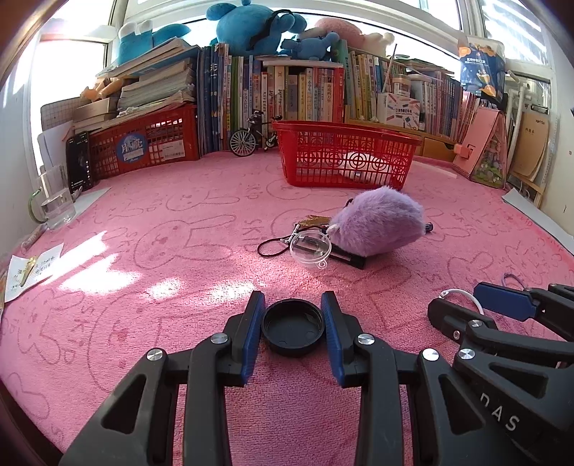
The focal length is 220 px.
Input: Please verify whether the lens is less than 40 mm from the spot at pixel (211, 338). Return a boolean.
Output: False
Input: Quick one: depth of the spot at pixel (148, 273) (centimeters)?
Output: 14.7 cm.
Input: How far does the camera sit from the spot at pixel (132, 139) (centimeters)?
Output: 39.8 cm.
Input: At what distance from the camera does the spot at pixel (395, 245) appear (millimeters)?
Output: 135 mm.
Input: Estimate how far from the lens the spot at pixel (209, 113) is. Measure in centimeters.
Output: 42.6 cm.
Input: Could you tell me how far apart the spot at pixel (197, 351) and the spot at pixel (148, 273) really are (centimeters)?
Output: 11.2 cm.
